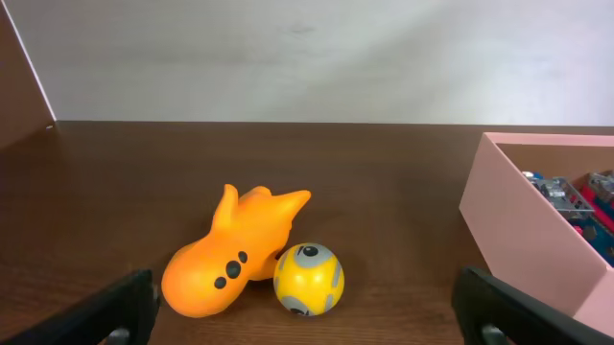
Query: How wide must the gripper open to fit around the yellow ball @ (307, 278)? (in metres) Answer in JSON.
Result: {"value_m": 0.057}
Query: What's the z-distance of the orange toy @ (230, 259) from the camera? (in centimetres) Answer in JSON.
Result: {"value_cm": 25.0}
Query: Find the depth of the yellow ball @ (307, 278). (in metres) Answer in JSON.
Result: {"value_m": 0.235}
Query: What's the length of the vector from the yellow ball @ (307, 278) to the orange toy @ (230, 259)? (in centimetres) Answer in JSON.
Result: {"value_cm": 6.4}
